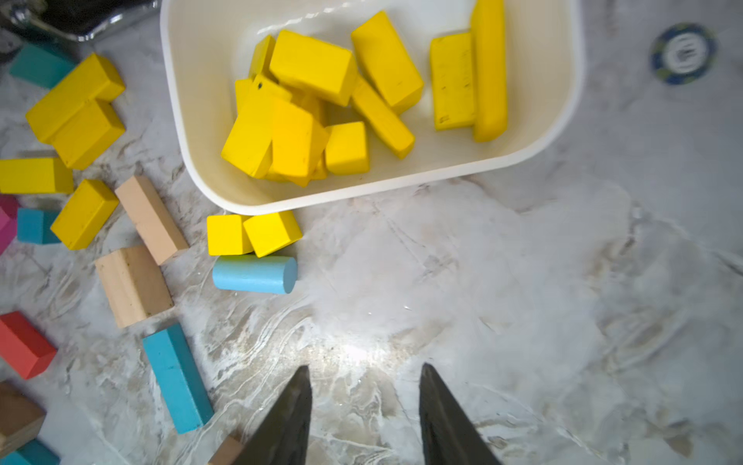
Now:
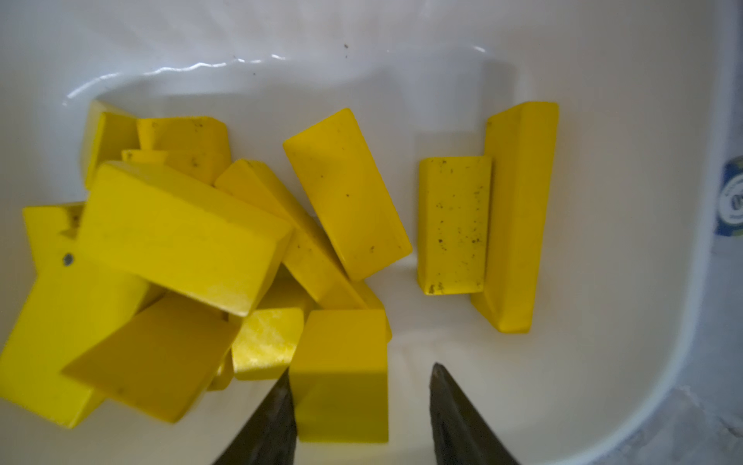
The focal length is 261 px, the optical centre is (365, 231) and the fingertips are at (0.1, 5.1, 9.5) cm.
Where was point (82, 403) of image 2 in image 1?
[262, 156]
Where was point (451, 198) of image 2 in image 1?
[448, 61]
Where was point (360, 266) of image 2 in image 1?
[394, 95]
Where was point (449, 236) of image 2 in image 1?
[449, 84]
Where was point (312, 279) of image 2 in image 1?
[367, 105]
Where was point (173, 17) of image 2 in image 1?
out of view
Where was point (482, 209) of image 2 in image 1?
[468, 64]
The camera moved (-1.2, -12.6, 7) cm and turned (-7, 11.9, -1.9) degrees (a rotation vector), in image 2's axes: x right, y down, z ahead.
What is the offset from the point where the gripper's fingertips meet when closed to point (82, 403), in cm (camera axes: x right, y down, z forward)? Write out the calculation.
Match in image 1: (262, 156)
Lens distortion: small
With the camera's turn undone = (262, 156) rotated by (7, -11.9, 1.9) degrees = (189, 104)
Parallax in y = 104 - 403 = -299 px
Pixels from centre = 104 - 231 = -127 px
Depth = (focal length · move down - pixels from centre · move ahead) / parallax = (261 · (-12.6) - (-127) · 7) / (-299) = (-3288.6 - (-889)) / (-299) = -2399.6 / (-299) = 8.0 cm
Right of the camera ≈ -8.8 cm
Down from the camera ≈ 5.0 cm
Offset = (right, down, depth) - fingertips = (-8.8, 5.0, 8.0) - (0.1, 5.1, 9.5) = (-8.9, -0.1, -1.5) cm
Would closing now pinch that exact spot? no
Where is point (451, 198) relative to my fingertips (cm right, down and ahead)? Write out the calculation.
Match in image 1: (448, 61)
Lens distortion: small, but non-square pixels can throw off triangulation
Estimated depth ≈ 11.7 cm
Right of the camera ≈ 3.9 cm
Down from the camera ≈ -1.3 cm
Offset = (right, down, depth) - fingertips = (3.9, -1.3, 11.7) - (0.1, 5.1, 9.5) = (3.8, -6.4, 2.2) cm
Would closing now pinch that exact spot? no
